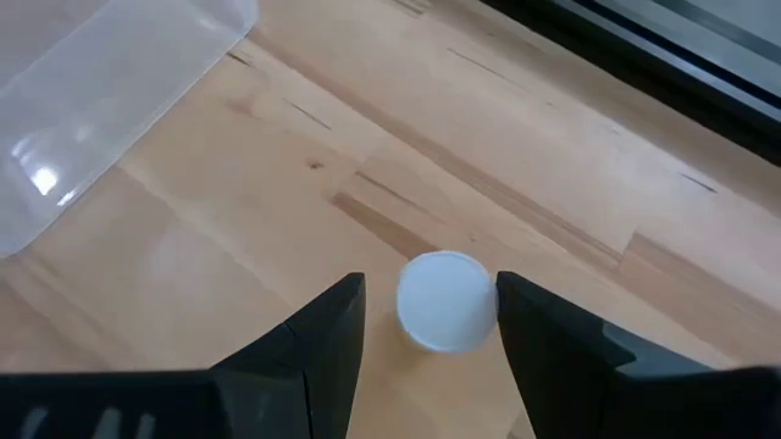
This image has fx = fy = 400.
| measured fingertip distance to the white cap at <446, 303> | 1 cm. |
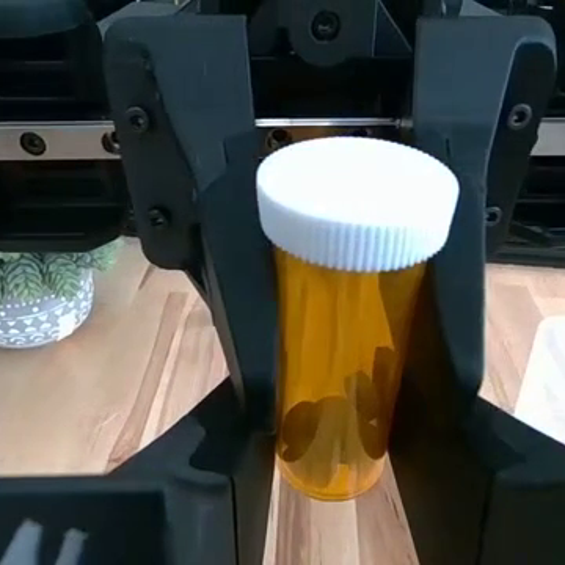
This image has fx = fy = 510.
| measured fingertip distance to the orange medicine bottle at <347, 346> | 3 cm. |
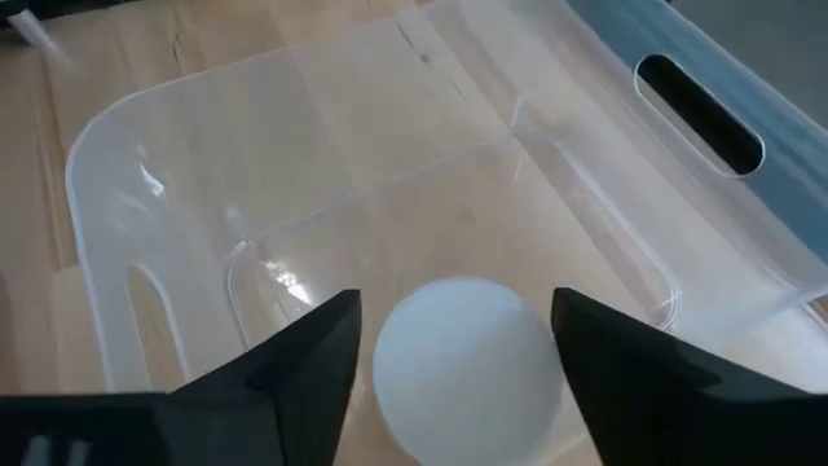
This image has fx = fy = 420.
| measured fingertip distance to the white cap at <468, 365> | 2 cm. |
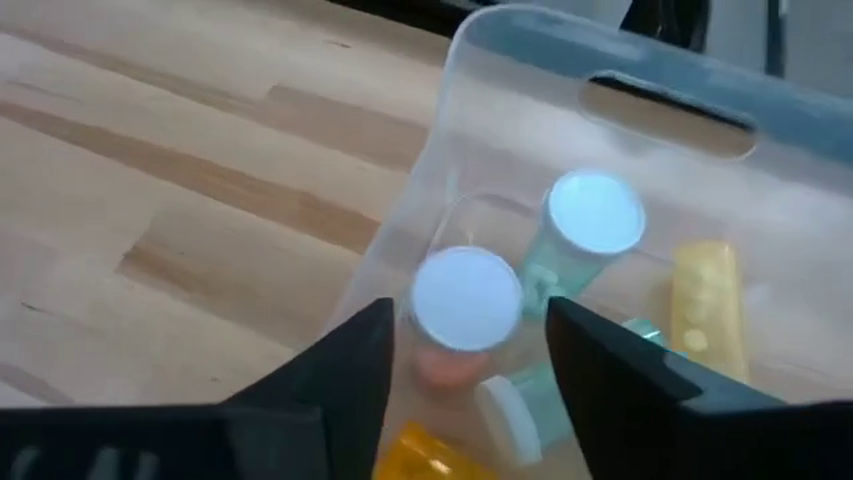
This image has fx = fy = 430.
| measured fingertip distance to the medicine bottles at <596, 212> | 4 cm. |
